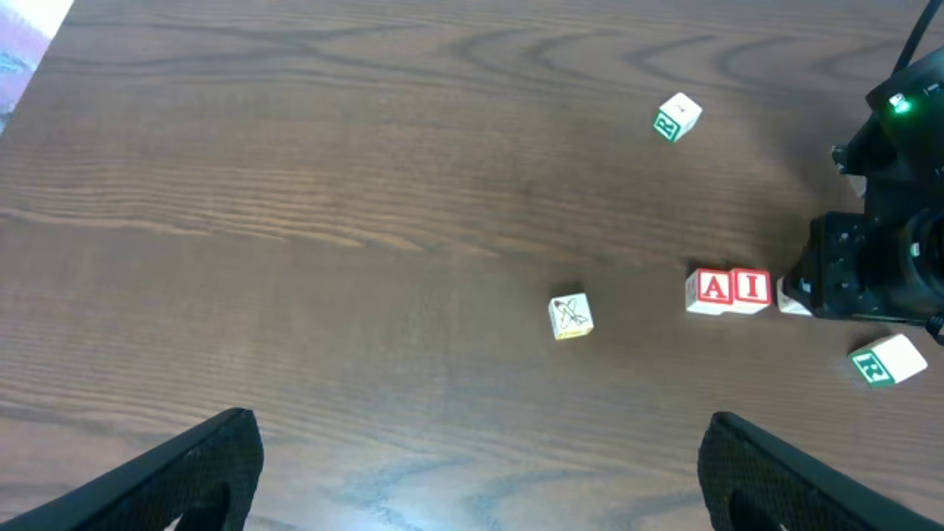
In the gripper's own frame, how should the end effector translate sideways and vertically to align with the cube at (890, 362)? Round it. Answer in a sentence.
The gripper should go 0.33 m right and 0.16 m down.
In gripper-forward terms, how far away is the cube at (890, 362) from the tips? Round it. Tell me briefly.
About 0.23 m along the axis.
